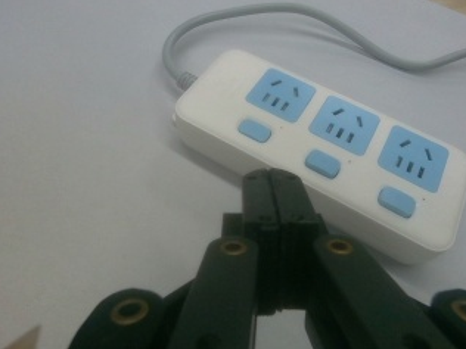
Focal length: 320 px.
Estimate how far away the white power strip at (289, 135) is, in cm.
17.6
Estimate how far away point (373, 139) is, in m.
0.183
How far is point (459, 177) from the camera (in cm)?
17.4
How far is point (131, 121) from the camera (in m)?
0.216
